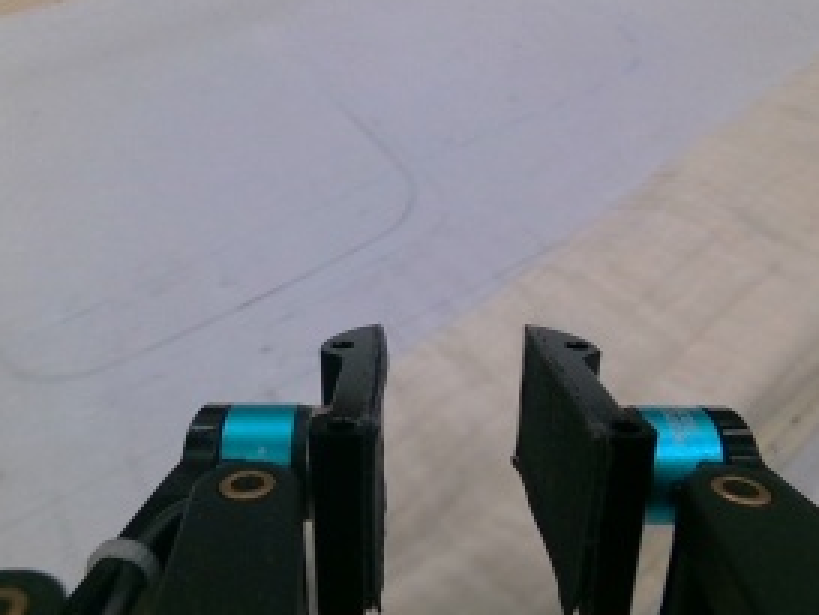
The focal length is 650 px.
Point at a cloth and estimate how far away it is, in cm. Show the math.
Location: (748, 271)
Opposite edges: (559, 250), (791, 449)
Size in pixels = sqrt((791 - 559)^2 + (449 - 250)^2) = 306 px
Actual size ≈ 8.6 cm
Depth = focal length * actual size / size in pixels = 650 * 8.6 / 306 = 18.3 cm
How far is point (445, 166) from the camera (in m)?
0.235
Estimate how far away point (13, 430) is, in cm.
17.2
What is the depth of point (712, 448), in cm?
7.6
